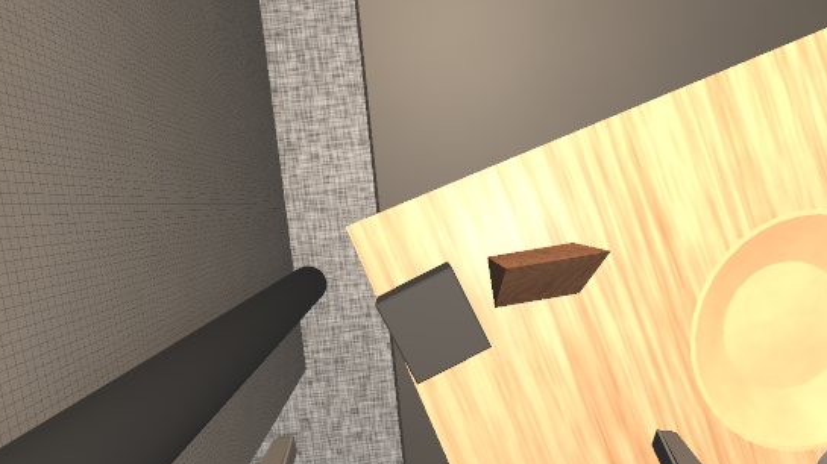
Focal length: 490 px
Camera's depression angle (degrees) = 87
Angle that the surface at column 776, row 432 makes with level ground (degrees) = 34
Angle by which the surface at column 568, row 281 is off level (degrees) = 60
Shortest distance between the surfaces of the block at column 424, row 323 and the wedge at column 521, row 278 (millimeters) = 13
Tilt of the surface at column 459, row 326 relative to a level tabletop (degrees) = 0
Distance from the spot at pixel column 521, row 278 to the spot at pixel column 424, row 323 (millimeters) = 57
